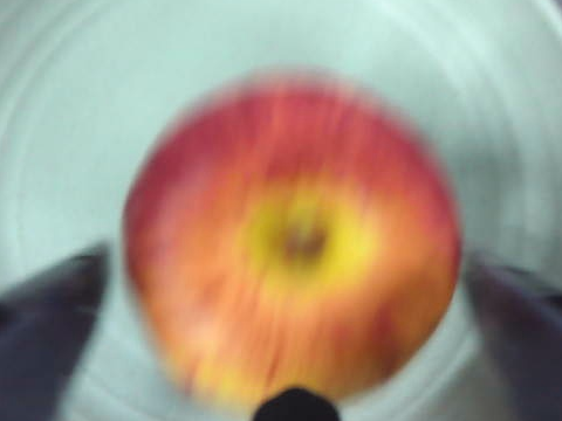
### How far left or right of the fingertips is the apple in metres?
Approximately 0.001 metres right.

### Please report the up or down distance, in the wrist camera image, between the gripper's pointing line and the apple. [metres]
Shift 0.022 metres up to line up.

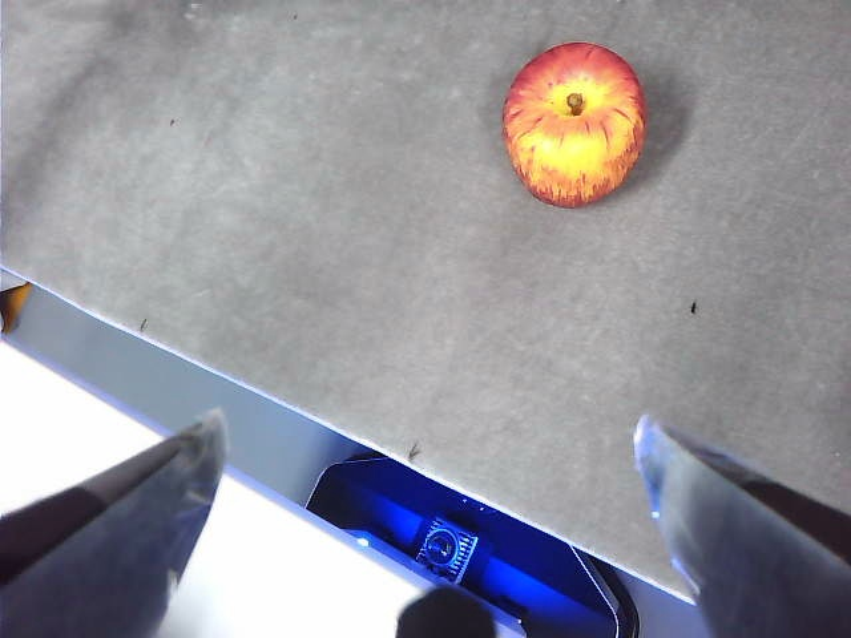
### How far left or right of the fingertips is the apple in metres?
Approximately 0.066 metres right.

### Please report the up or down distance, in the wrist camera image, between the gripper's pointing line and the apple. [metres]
Shift 0.064 metres up to line up.

